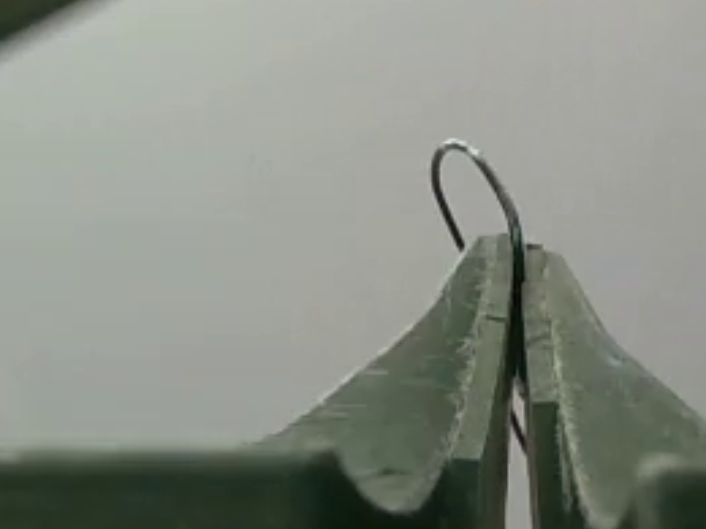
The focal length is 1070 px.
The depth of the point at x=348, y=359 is 63.7 cm.
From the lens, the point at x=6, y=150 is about 67.8 cm away.
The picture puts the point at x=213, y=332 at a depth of 64.5 cm.
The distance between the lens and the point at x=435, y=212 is 65.5 cm.
